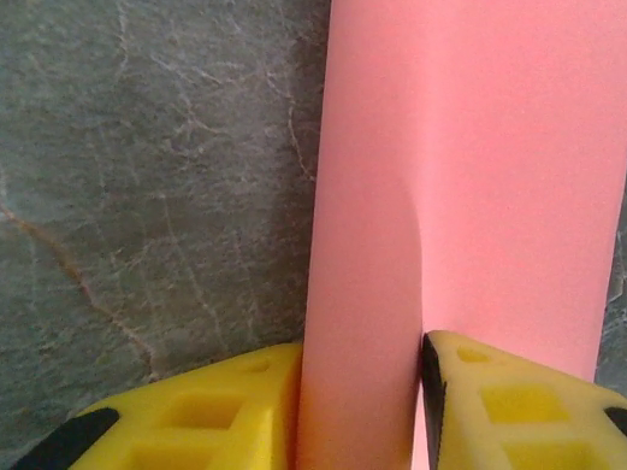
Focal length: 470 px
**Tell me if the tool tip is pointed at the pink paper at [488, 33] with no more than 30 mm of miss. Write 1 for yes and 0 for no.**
0

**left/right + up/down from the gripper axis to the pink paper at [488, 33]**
right 27 mm, then up 57 mm

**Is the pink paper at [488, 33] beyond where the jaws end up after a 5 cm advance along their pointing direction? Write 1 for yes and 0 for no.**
0

